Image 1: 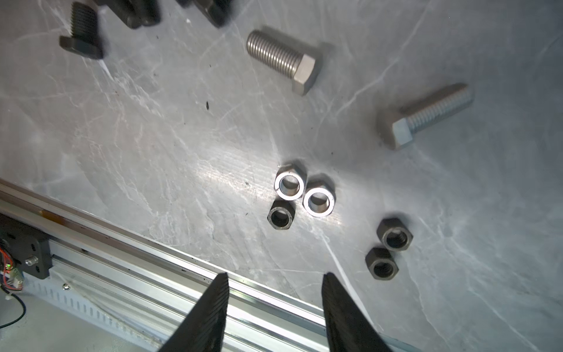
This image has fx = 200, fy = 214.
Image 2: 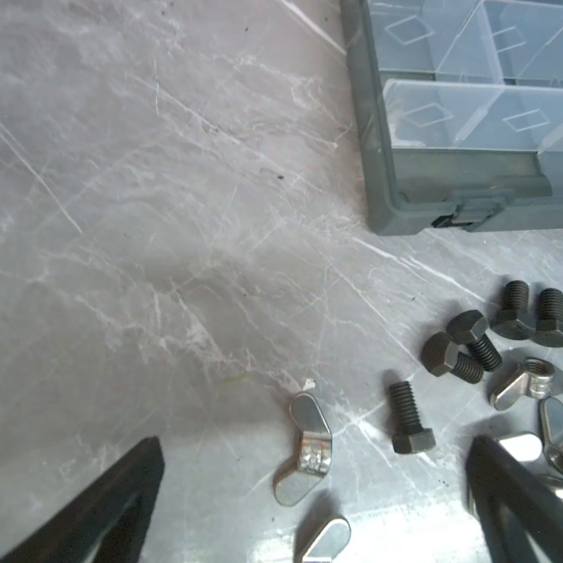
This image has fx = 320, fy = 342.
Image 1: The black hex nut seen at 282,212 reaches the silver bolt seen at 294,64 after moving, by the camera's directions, 0.6 cm to the right, 9.6 cm up and 5.0 cm back.
